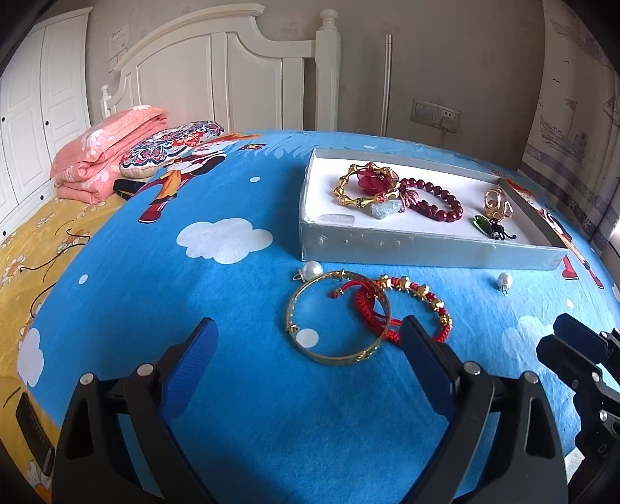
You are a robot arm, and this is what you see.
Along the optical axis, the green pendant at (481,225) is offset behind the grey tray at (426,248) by 5.2 centimetres.
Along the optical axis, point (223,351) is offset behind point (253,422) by 2.8 centimetres.
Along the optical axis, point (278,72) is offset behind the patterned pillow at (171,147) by 13.6 centimetres.
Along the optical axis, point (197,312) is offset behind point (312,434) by 5.0 centimetres.
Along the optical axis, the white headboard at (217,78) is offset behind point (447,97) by 13.7 centimetres.
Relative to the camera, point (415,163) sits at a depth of 27.8 centimetres.
